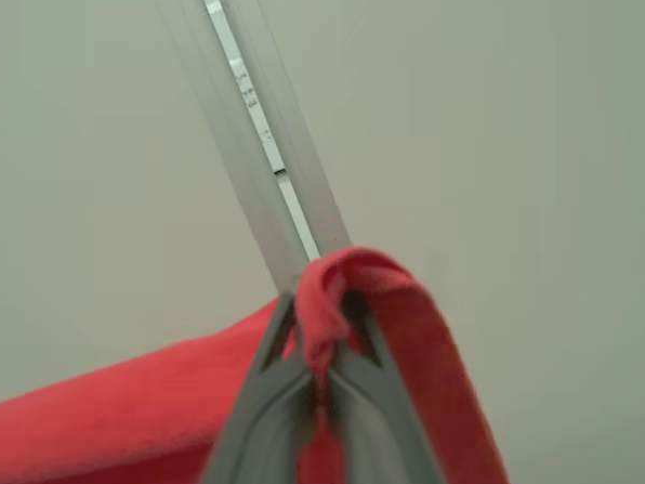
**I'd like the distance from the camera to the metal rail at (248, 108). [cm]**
around 40.8 centimetres

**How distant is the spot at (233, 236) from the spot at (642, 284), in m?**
around 0.311 metres

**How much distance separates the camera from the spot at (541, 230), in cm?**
around 40.1 centimetres

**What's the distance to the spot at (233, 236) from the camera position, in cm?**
around 42.3 centimetres

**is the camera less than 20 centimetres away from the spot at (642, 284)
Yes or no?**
no

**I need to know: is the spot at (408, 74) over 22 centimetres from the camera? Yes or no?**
yes

